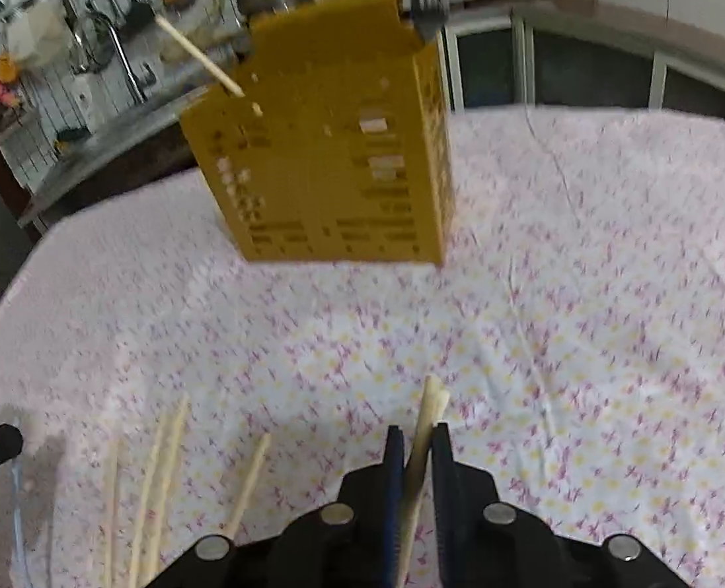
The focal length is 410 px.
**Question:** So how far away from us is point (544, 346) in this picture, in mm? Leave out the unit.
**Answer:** 192

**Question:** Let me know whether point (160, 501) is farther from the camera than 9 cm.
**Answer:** Yes

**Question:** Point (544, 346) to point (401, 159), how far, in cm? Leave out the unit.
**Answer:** 12.4

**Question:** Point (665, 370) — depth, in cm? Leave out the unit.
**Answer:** 16.1

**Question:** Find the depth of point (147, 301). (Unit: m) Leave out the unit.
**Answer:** 0.306

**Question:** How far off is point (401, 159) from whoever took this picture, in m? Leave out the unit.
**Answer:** 0.209

